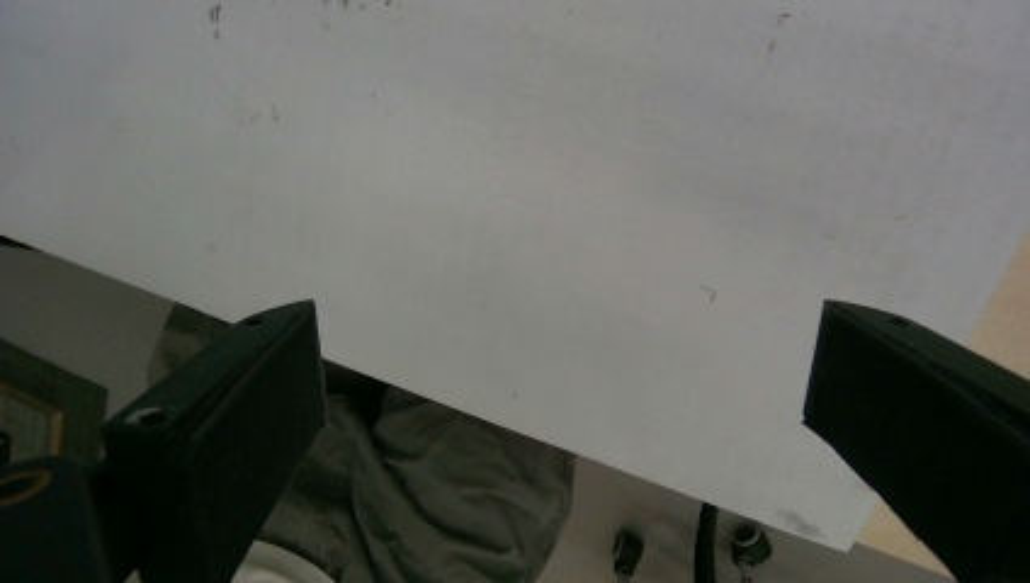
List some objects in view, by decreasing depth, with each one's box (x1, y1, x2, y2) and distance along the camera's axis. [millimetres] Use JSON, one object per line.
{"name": "black cable connector", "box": [612, 530, 644, 581], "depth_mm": 1008}
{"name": "black cable connector", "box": [731, 522, 772, 583], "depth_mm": 900}
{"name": "gray cloth", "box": [151, 306, 573, 583], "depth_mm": 410}

